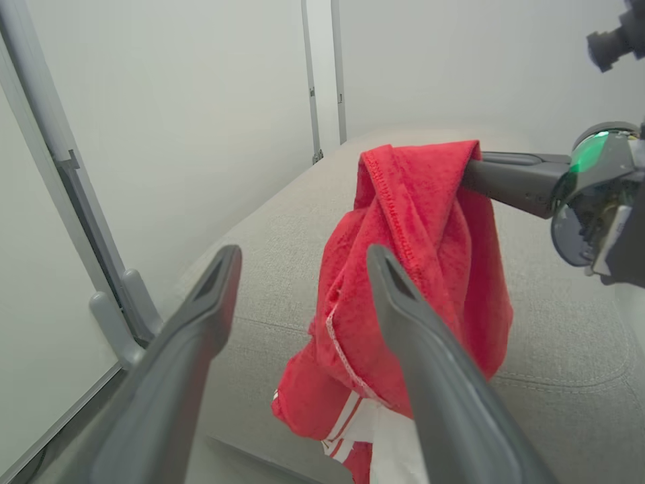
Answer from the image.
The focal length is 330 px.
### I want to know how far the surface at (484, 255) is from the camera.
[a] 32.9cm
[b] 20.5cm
b

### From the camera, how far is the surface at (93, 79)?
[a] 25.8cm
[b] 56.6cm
b

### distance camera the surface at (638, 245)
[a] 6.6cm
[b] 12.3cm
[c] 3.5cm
b

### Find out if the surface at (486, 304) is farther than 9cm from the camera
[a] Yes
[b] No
a

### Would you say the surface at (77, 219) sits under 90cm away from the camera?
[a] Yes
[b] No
a

